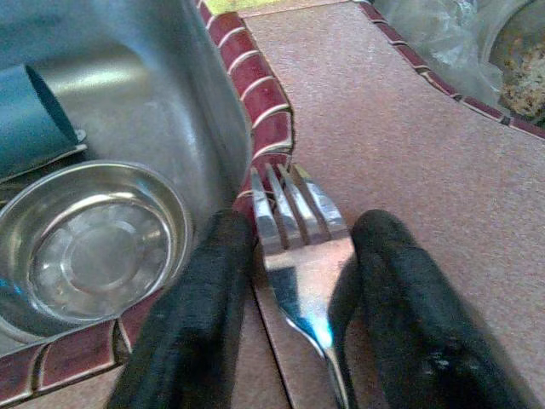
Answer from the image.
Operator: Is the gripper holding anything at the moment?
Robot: A metal fork is between its fingers.
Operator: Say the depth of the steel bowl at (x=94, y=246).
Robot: Depth: 25.7 cm.
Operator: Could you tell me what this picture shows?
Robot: A metal fork is between two black gripper fingers above a pinkish countertop, next to a metal sink with a shiny metal bowl and a teal cup in it.
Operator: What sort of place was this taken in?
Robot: A countertop beside a sink
